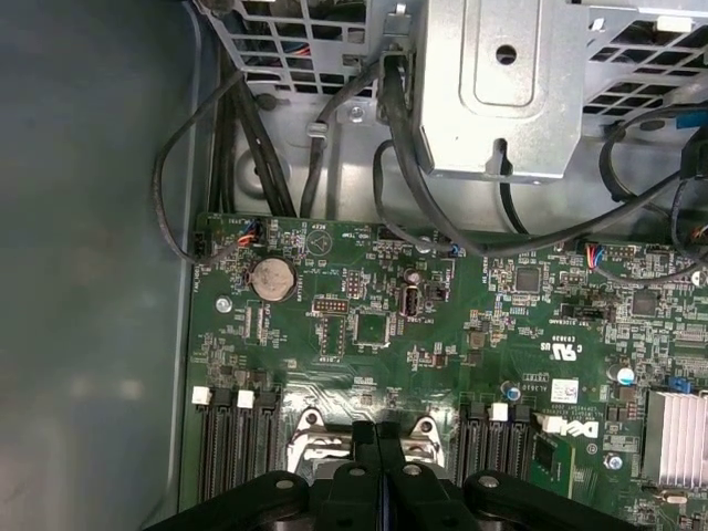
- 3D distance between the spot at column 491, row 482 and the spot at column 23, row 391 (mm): 119
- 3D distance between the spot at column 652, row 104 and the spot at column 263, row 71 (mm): 178
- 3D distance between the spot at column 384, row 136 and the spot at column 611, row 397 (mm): 172
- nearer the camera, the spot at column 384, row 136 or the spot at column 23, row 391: spot at column 23, row 391
